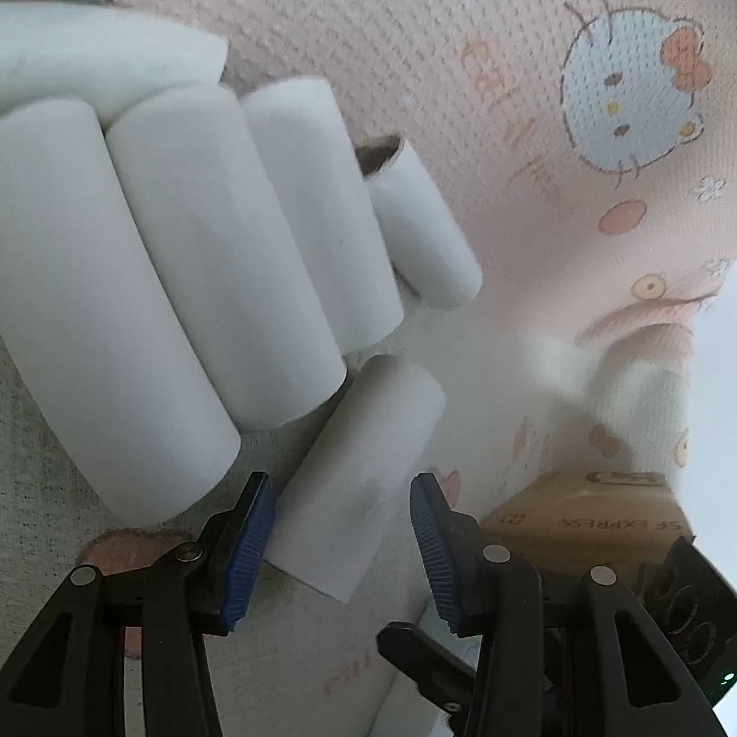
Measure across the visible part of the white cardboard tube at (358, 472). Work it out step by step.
Physical span ~ 3.6 cm
Edge pixels: (312, 445), (398, 496)
Span in the image = sqrt((398 - 312)**2 + (496 - 445)**2) = 100 px
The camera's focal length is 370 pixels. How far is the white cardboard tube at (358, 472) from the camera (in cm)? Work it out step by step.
Depth = focal length * physical span / span in the image = 370 * 3.6 / 100 = 13.3 cm
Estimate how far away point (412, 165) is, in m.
0.137
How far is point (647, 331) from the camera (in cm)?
43.5
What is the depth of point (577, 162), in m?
0.207
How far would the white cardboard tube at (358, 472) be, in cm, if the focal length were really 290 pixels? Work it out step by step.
Depth = focal length * physical span / span in the image = 290 * 3.6 / 100 = 10.4 cm
